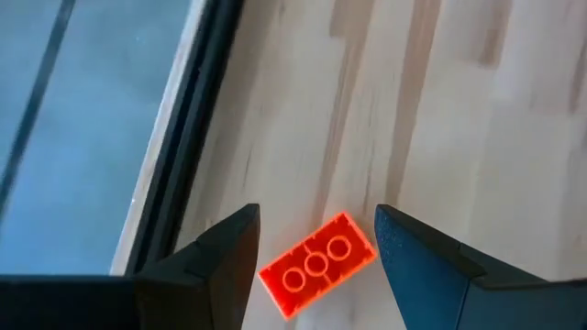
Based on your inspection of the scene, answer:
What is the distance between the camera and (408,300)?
0.084m

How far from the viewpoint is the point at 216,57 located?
214 millimetres

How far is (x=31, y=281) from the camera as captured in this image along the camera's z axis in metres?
0.035

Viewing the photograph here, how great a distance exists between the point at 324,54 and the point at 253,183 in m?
0.105

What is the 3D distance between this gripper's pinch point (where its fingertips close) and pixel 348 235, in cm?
6.8

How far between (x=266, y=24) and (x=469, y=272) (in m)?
0.215

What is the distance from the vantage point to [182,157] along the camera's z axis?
204mm

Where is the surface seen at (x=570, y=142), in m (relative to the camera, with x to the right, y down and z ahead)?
(0.167, -0.015, 0.178)

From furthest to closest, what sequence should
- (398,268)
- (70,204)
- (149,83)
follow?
(149,83), (70,204), (398,268)

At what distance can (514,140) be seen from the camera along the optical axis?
18.3 cm

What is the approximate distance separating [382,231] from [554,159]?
15.3 cm

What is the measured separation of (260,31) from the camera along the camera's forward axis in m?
0.222

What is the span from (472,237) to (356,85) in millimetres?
122

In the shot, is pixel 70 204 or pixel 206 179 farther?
pixel 70 204

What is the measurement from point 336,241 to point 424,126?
3.74 inches

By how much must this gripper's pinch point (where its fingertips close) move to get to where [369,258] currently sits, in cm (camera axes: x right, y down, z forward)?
(3.1, 3.2, 5.8)

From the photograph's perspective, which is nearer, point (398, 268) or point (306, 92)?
point (398, 268)

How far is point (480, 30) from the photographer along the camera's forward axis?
0.196m

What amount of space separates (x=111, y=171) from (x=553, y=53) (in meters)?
0.319

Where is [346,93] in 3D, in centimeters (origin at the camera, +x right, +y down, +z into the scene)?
(3.5, -5.1, 20.5)

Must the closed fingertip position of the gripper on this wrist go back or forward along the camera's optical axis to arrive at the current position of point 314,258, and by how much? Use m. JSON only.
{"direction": "forward", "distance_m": 0.060}

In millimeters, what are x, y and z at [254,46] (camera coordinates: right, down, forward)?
(-31, -91, 221)

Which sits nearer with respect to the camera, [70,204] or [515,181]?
[515,181]

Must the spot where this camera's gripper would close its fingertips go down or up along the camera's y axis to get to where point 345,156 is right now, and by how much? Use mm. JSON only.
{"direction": "up", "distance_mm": 27}

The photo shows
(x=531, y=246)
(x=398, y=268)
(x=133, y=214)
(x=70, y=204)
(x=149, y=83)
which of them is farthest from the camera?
(x=149, y=83)

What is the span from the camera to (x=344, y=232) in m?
0.172

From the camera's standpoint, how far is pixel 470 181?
0.605 feet
